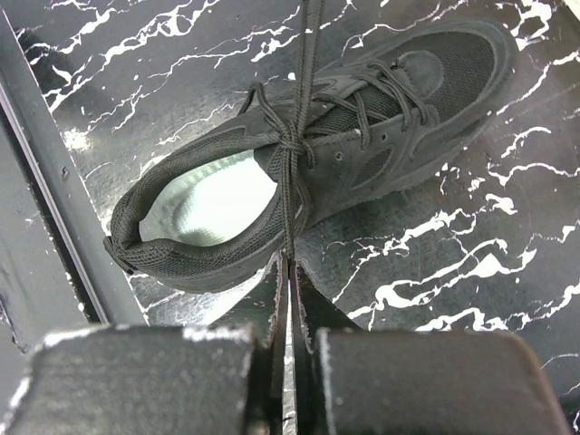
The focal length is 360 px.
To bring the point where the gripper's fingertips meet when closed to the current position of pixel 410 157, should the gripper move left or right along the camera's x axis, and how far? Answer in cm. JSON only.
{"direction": "right", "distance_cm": 7.0}

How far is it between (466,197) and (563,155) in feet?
0.253

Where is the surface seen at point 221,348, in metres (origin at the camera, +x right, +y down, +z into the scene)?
(-0.008, 0.014, 0.040)

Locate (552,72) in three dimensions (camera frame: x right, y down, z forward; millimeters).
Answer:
(196, -113, 266)

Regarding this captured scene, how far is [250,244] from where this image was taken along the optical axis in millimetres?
190

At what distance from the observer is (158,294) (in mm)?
284

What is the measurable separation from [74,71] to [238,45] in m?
0.146

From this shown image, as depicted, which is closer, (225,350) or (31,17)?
(225,350)

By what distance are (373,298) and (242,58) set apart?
219 millimetres

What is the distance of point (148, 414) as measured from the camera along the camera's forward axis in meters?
0.029

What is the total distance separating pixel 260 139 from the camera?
0.566ft

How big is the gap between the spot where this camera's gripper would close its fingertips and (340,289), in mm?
131

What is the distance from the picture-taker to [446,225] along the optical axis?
10.46 inches

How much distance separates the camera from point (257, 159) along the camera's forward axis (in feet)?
0.617

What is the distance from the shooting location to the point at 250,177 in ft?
0.731

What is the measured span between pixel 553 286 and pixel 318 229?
0.577 feet

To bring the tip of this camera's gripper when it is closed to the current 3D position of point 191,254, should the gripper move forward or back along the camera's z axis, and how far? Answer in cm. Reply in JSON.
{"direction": "forward", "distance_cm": 3.0}

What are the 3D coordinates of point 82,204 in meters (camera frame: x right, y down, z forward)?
(-0.179, -0.014, 0.299)

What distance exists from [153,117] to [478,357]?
1.019 feet

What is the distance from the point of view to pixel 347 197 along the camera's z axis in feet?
0.652

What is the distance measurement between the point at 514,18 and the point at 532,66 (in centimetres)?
4.1

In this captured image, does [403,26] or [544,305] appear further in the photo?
[403,26]

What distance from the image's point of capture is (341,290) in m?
0.270

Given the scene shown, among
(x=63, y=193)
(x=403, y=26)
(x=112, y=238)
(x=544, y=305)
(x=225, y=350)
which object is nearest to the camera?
(x=225, y=350)

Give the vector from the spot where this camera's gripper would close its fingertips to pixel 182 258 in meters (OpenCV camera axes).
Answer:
(-0.053, -0.001, 0.027)

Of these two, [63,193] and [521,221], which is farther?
[63,193]

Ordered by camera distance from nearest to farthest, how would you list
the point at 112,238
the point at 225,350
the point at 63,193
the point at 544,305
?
the point at 225,350 < the point at 112,238 < the point at 544,305 < the point at 63,193
